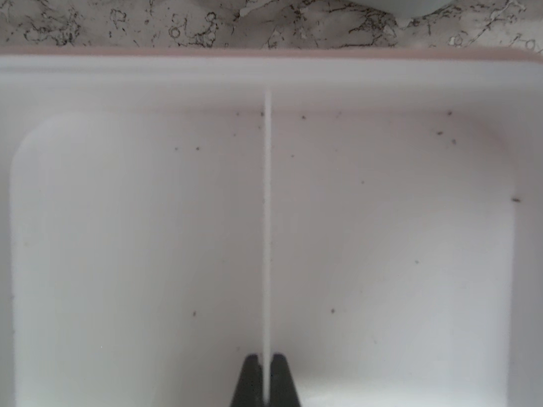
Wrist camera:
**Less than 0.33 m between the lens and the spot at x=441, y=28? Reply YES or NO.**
YES.

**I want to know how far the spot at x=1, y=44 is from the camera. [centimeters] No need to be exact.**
19 cm.

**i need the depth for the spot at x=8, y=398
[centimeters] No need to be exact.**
11 cm.

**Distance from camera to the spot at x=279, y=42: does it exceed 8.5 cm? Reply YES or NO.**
YES.

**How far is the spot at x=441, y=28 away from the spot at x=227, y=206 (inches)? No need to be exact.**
7 in.

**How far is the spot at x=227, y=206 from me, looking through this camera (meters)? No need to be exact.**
0.10 m.

